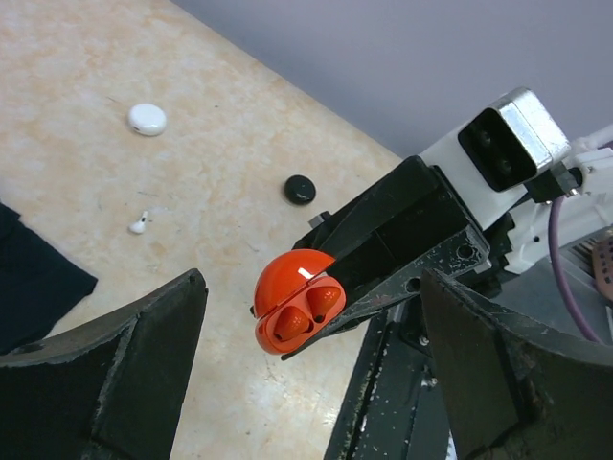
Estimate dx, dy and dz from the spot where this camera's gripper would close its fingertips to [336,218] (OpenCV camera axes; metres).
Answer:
(0.015, -0.027, 0.091)

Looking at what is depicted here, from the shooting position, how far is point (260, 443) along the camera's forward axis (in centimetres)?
37.6

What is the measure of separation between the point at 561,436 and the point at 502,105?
0.153 m

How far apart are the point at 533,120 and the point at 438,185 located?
5.6cm

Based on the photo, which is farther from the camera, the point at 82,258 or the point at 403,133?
the point at 403,133

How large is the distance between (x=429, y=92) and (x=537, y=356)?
2.243 ft

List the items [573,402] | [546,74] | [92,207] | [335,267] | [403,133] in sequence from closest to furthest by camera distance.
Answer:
[573,402] < [335,267] < [92,207] < [546,74] < [403,133]

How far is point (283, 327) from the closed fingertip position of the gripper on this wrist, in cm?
3.2

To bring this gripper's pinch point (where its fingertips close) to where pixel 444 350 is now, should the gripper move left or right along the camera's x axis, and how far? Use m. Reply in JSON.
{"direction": "right", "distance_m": 0.042}

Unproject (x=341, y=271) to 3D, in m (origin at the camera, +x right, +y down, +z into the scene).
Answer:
(0.020, 0.027, 0.250)

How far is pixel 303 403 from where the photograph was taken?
414 millimetres

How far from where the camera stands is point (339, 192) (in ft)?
1.998

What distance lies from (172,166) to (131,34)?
0.269 metres

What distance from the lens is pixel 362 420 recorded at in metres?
0.432

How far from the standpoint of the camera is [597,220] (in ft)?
1.225

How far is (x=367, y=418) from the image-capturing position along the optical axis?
17.14 inches

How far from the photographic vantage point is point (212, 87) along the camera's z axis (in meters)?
0.609

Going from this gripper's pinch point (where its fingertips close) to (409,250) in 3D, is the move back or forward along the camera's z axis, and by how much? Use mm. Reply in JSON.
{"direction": "forward", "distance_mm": 79}

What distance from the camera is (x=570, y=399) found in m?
0.061

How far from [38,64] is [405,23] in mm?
546

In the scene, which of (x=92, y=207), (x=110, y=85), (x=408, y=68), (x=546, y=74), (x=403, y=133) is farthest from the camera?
(x=403, y=133)

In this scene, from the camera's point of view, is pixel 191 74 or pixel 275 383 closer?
pixel 275 383

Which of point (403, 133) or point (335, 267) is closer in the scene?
point (335, 267)

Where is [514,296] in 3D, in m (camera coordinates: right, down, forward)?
(0.358, 0.116, 0.653)

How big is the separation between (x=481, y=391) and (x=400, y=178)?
5.16 inches

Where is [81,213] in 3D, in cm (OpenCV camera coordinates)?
(-25.9, -2.0, 41.8)

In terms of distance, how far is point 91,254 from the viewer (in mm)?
400
